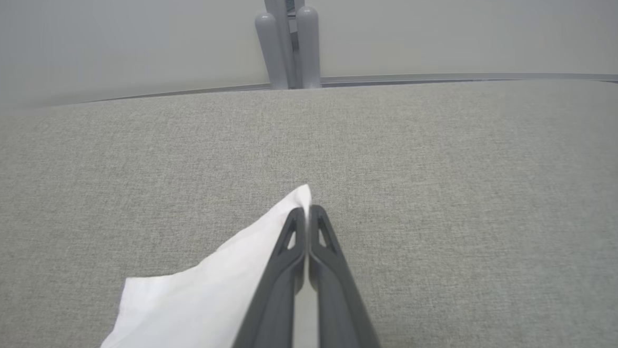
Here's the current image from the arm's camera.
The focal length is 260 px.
Determine whether the surface at 18,321 is located at a distance greater than 80 mm from the camera. Reply YES or NO. YES
Determine whether the surface at 216,297 is located at a distance greater than 300 mm from the camera. Reply YES or NO. NO
Determine whether the surface at 206,12 is located at a distance greater than 300 mm from the camera. Reply YES or NO. YES
